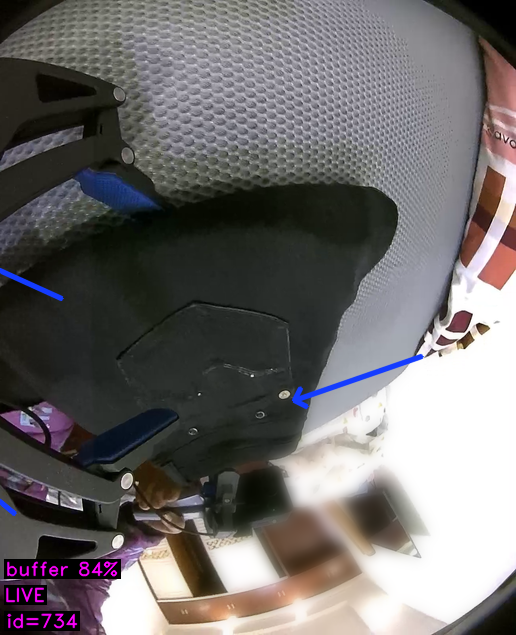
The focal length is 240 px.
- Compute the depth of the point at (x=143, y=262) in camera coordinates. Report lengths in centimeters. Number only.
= 9.8
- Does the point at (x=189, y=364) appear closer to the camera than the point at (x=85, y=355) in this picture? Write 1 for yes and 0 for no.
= 0
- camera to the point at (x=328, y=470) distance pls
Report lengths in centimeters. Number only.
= 73.6
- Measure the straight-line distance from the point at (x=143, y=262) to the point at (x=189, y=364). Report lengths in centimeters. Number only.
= 6.8
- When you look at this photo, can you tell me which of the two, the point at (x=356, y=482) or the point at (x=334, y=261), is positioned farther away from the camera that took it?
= point at (x=356, y=482)
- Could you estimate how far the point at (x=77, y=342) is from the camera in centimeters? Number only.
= 10.6
